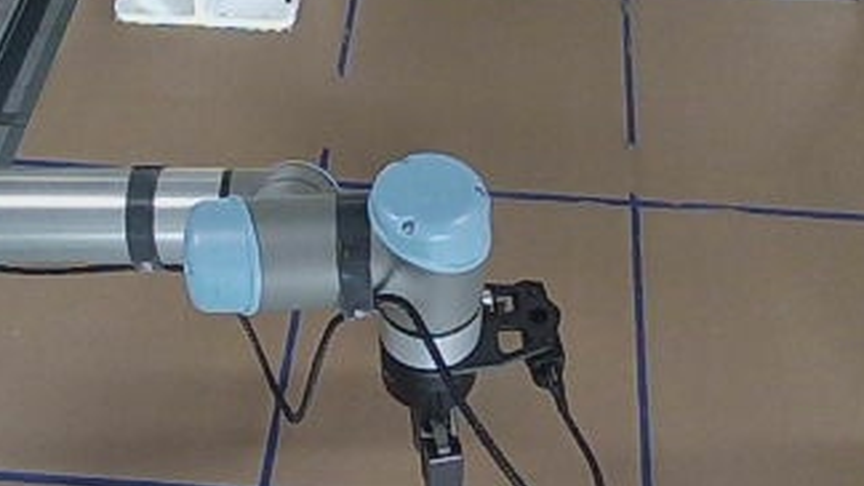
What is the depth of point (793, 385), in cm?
109.6
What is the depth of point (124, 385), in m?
1.095
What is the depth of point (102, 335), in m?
1.132
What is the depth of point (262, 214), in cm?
61.9
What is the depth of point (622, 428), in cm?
106.5
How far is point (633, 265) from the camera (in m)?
1.184
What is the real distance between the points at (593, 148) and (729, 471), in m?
0.452
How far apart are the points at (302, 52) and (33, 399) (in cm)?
58.6
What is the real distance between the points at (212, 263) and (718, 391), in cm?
67.7
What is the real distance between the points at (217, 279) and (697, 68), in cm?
94.0
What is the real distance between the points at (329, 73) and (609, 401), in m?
0.596
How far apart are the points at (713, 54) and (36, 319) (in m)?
0.954
